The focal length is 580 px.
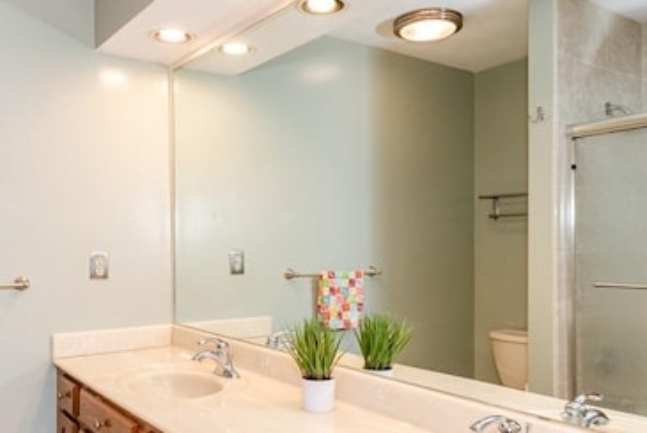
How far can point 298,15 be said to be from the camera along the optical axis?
2073 millimetres

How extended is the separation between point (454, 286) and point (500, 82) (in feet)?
1.95

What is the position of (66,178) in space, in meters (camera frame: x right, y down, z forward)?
(-1.09, -0.16, 2.38)

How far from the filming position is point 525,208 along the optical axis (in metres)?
1.58

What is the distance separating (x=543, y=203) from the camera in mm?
1531

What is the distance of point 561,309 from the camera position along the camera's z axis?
145 centimetres

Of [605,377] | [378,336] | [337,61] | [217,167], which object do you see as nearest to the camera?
[605,377]

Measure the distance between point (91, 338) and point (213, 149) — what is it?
0.99 m

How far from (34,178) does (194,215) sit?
0.69 m

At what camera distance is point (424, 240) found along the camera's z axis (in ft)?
6.07

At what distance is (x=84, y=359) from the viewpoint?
2.31 metres

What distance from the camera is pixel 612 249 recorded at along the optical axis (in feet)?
4.50

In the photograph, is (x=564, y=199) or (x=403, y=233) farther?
(x=403, y=233)

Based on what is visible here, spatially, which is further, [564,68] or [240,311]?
[240,311]

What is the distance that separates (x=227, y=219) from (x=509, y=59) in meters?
1.38

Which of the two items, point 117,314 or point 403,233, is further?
point 117,314

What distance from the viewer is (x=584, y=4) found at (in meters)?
1.48

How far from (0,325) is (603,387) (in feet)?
6.93

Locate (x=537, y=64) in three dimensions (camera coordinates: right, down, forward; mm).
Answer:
(557, -392, 1584)

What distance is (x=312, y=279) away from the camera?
2.15 meters

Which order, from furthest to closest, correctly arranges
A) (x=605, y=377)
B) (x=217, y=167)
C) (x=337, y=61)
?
1. (x=217, y=167)
2. (x=337, y=61)
3. (x=605, y=377)

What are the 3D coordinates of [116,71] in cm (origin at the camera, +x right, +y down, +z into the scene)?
(-93, -64, 256)

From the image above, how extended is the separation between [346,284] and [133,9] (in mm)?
1287
